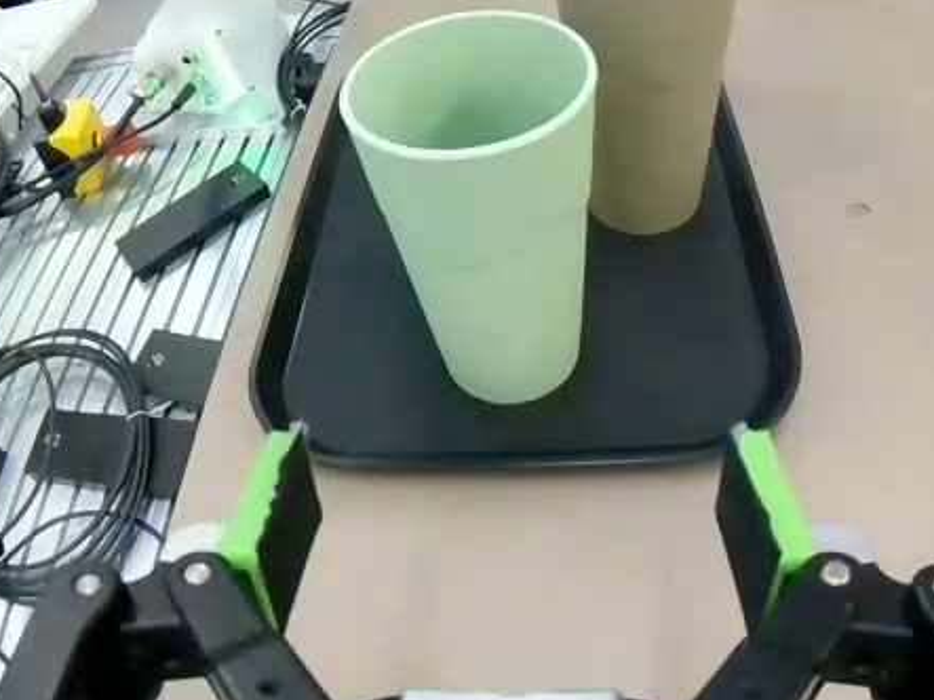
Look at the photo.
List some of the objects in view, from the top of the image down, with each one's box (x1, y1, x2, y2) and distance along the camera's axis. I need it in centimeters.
light green cup: [339, 13, 597, 405]; 30.8 cm
black tray: [249, 97, 801, 470]; 35.6 cm

